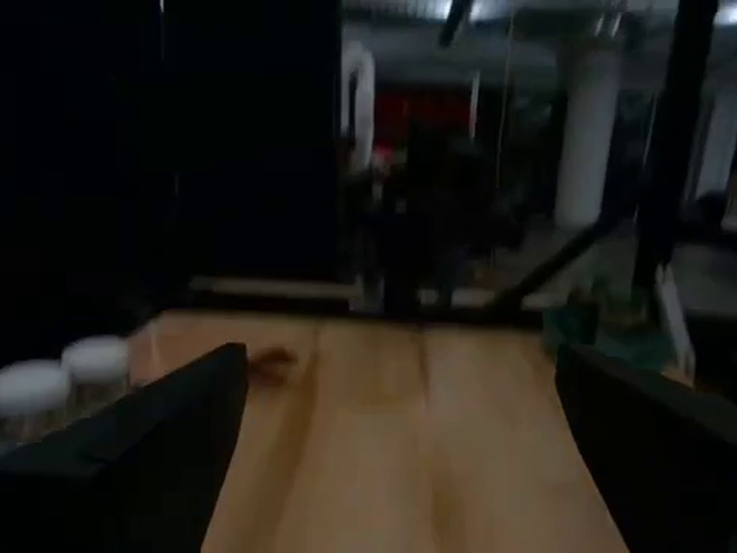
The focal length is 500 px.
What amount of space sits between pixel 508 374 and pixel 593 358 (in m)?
0.530

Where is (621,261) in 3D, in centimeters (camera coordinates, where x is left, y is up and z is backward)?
(-37.7, 2.2, -74.2)

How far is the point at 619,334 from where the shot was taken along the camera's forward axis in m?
0.598

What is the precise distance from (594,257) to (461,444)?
424 millimetres

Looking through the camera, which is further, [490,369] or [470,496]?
[490,369]

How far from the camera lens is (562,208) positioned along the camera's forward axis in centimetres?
486.0

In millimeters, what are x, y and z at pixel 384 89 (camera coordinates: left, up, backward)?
(-161, 1879, -5026)

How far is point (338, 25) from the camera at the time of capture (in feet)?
4.721

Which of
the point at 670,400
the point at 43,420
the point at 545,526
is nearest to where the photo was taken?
the point at 670,400

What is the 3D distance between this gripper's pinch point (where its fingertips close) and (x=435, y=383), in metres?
0.477

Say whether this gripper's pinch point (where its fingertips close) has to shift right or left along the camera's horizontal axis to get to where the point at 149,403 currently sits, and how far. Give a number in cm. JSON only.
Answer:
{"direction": "left", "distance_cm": 4.2}

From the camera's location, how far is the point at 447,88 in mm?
4916

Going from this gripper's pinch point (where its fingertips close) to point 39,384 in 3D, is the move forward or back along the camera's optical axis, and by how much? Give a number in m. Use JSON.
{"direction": "forward", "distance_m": 0.196}

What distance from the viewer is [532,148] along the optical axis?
486.6 cm

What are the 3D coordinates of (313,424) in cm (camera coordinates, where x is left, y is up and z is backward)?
(5.3, -14.3, -47.6)

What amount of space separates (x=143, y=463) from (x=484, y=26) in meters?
5.425

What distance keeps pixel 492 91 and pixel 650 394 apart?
5215 mm

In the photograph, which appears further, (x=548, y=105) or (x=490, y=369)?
(x=548, y=105)

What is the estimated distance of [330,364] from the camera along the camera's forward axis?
0.612 meters

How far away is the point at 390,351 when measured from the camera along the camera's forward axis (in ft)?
2.154

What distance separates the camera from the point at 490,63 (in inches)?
189.29

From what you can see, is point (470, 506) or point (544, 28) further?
point (544, 28)

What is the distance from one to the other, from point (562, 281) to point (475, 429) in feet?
1.223

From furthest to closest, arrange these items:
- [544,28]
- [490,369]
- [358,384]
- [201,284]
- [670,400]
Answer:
[544,28]
[201,284]
[490,369]
[358,384]
[670,400]

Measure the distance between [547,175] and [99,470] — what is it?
17.226ft

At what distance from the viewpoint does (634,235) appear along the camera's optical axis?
28.75 inches

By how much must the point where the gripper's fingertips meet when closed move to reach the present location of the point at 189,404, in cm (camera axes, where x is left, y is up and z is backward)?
(3.6, 0.1, 3.5)
